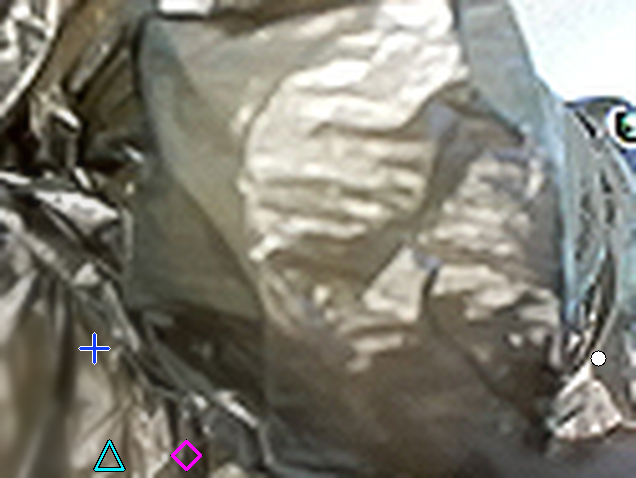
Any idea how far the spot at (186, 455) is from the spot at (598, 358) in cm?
12.2 centimeters
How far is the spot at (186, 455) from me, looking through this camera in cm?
13.7 centimeters
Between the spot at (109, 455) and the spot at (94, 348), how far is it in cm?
3.1 centimeters
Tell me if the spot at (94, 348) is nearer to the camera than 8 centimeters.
no
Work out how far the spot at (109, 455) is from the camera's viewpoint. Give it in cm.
13.6 centimeters
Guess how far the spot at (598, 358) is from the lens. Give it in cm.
12.7 centimeters
